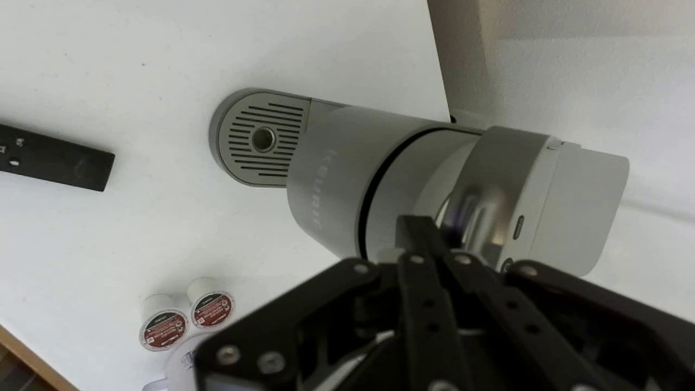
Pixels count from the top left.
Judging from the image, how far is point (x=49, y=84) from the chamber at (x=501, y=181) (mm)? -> 379 mm
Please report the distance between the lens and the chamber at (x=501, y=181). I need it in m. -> 0.181 m
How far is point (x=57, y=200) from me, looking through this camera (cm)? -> 37.4 cm
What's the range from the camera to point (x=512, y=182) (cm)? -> 17.9 cm
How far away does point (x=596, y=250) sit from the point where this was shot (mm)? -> 360 mm
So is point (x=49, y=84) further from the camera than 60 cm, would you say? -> no
